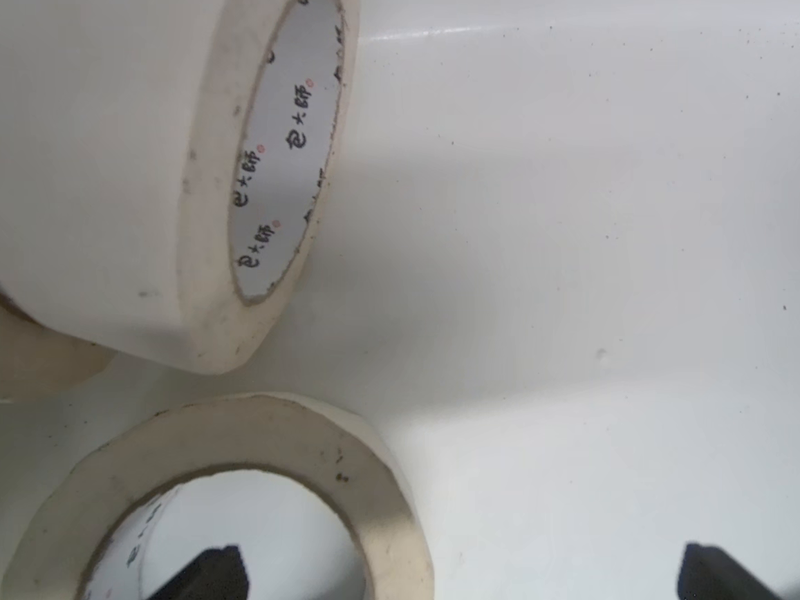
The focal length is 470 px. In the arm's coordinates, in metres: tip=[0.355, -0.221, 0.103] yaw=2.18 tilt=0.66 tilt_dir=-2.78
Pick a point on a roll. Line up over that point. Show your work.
Roll: at (140, 68)
Where the gripper would land: (413, 486)
Error right in the image: about -0.053 m
Error up in the image: about 0.078 m
Image right, in the arm's axes = (cos(yaw), sin(yaw)) = (cos(2.18), sin(2.18)) = (-0.572, 0.820)
Image up, in the arm's axes = (-sin(yaw), cos(yaw)) = (-0.820, -0.572)
Move = error right * image right + error up * image up = -0.053 * (-0.572, 0.820) + 0.078 * (-0.820, -0.572) = (-0.034, -0.088) m
Goal = tip + move = (0.355, -0.221) + (-0.034, -0.088) = (0.321, -0.309) m
Distance to move = sqrt((-0.034)^2 + (-0.088)^2) = 0.094 m
Lined up to begin with (within 0.02 m)? 0.094 >= 0.02, so no
